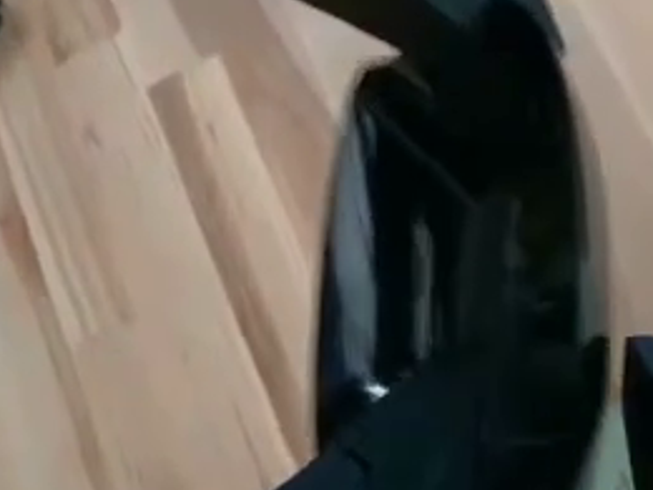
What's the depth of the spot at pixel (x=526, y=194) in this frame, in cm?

11.5 cm.

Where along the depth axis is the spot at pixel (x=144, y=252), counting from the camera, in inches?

17.5 in.

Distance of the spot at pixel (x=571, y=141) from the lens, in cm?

11.2 cm.

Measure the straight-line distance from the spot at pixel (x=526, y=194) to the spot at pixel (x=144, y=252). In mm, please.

352 mm.

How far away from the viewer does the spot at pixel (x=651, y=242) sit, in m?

0.358 m.

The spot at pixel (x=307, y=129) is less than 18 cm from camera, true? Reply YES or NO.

NO.

